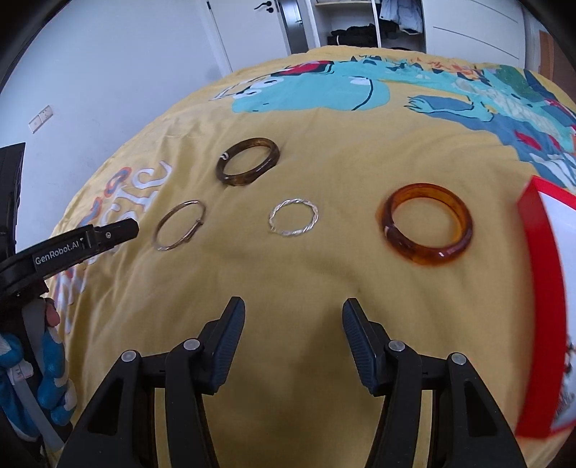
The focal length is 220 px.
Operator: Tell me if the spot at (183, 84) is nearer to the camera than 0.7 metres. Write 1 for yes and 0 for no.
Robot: 0
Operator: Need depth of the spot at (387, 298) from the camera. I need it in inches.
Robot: The spot at (387, 298) sits about 4.8 inches away.
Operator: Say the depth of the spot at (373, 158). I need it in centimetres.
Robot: The depth is 19.4 centimetres.
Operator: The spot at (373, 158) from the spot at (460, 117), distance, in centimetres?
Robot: I get 20.2 centimetres.
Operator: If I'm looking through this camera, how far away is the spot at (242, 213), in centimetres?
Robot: 19.0 centimetres or so.
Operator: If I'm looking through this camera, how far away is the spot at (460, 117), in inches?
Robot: 8.5 inches.
